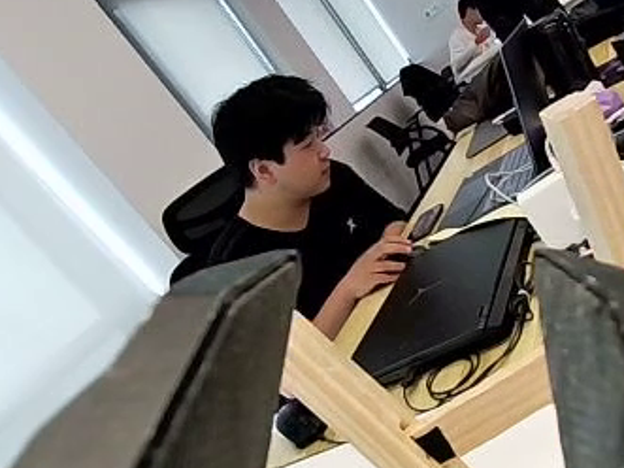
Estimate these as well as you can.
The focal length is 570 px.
**Question:** Is the spot at pixel (293, 236) more distant from the camera than 3 m?
**Answer:** No.

**Question:** Taking depth into account, what's the distance between the spot at pixel (293, 236) and the spot at pixel (355, 221) in meters? Number only.
**Answer:** 0.15

**Question:** Distance of the spot at pixel (534, 165) from the lens in meters? Number only.
**Answer:** 0.93

**Question:** At what distance from the camera does the spot at pixel (355, 221) appear in meters? Number only.
**Answer:** 1.26

